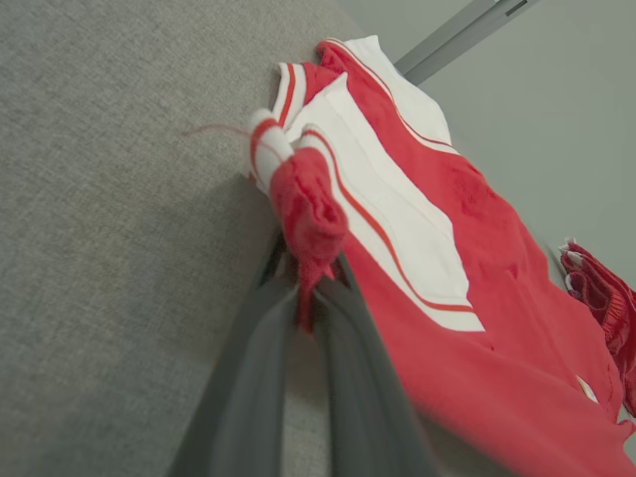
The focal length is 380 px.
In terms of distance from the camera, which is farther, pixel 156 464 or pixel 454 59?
pixel 454 59

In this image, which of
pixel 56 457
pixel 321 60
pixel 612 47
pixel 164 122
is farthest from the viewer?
pixel 612 47

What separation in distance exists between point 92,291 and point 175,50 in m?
0.095

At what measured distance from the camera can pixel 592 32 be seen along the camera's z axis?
0.572 m

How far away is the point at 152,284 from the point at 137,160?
0.038 m

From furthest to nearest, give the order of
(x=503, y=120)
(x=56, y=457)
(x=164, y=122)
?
1. (x=503, y=120)
2. (x=164, y=122)
3. (x=56, y=457)

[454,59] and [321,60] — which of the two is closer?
[321,60]

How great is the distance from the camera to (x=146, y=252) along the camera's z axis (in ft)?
0.345

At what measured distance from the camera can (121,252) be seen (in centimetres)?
10.0

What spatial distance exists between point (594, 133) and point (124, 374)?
83.9 centimetres

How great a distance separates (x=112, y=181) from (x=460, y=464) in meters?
0.184

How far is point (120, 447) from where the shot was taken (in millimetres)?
89

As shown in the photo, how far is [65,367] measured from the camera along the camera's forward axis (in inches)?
3.34

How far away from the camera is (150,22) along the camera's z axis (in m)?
0.132

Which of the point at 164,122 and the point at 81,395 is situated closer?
the point at 81,395

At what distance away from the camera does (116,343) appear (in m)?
0.094

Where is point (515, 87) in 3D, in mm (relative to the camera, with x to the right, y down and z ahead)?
(332, -255, 647)

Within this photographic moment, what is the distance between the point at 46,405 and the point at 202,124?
0.096m

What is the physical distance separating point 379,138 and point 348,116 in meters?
0.024

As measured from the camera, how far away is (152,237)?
108 mm

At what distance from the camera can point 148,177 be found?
0.366ft

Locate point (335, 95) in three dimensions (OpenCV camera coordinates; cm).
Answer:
(0.9, -7.7, 20.2)

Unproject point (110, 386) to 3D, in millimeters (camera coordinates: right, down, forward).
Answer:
(-50, 36, 91)
